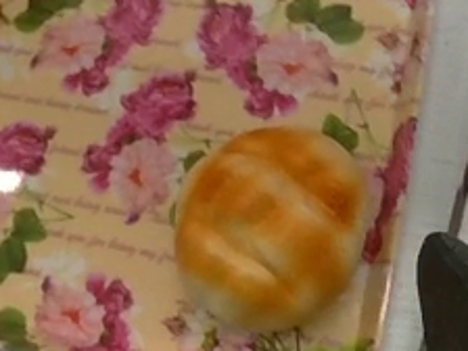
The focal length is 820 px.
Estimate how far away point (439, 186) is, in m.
0.339
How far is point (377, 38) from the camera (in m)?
0.360
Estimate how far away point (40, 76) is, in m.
0.389
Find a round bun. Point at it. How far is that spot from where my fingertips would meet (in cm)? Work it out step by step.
Where the fingertips would meet: pixel (195, 251), depth ≈ 14.9 cm
Round bun: pixel (274, 205), depth ≈ 29.9 cm
Ahead = object depth − fingertip depth = 29.9 − 14.9 = 15.0 cm
Right of the fingertips ≈ 2.2 cm
Down from the fingertips ≈ 0.0 cm
Distance = √(ahead² + right² + down²) = √(15.0² + 2.2² + 0.0²) = 15.2 cm
